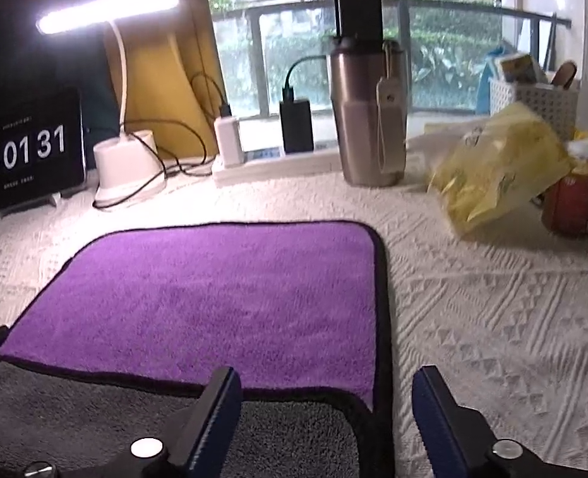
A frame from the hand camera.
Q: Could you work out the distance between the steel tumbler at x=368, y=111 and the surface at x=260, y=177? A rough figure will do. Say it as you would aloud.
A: One hundred sixty-five millimetres.
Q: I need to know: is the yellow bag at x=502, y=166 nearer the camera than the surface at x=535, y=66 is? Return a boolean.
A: True
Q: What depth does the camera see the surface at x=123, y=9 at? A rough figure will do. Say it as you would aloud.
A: Three hundred thirty-seven millimetres.
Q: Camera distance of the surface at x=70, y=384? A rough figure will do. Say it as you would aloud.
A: One hundred ninety-five millimetres.
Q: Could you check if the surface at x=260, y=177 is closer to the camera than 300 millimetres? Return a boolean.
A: False
